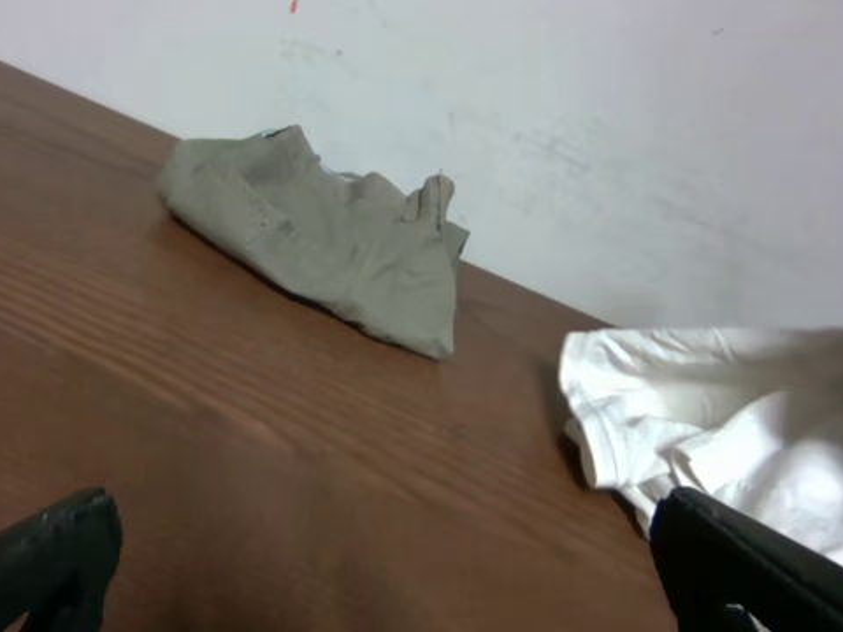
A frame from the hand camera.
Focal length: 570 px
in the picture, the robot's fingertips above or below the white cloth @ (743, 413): below
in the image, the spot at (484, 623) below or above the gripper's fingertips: below
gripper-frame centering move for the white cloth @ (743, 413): 235 millimetres right, 151 millimetres down
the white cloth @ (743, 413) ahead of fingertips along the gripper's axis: 240 millimetres
